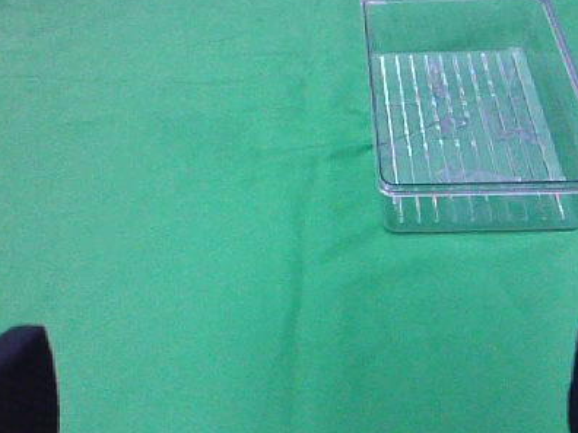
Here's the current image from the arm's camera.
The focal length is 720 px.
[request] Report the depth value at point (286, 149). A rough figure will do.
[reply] 19 inches or so.
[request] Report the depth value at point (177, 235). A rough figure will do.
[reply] 18 inches or so.
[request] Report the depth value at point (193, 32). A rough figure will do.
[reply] 23 inches or so.
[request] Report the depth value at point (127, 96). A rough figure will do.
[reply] 21 inches or so.
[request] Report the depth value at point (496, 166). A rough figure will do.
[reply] 18 inches or so.
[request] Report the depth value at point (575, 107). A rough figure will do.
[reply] 18 inches or so.
